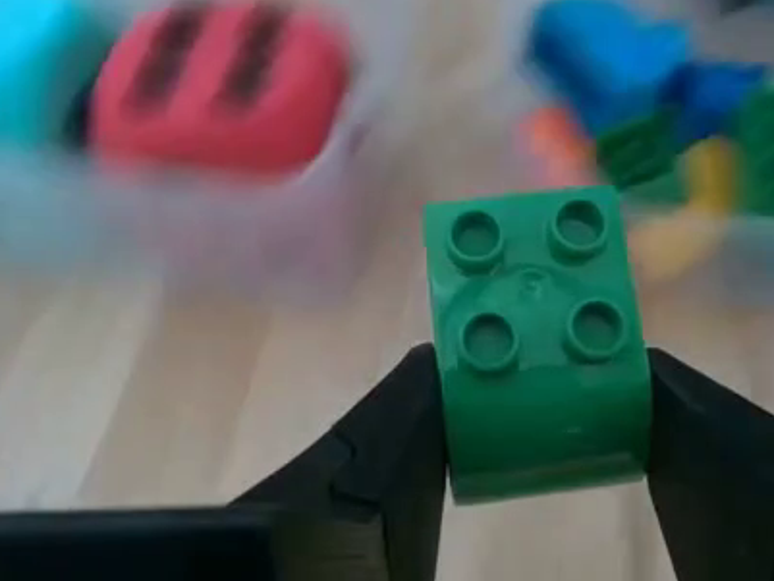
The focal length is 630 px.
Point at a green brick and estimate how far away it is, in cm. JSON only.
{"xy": [539, 344], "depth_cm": 9.2}
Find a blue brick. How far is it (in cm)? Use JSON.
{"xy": [608, 55], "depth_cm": 24.9}
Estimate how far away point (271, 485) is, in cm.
6.2
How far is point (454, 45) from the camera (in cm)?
35.3
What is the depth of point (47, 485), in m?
0.212
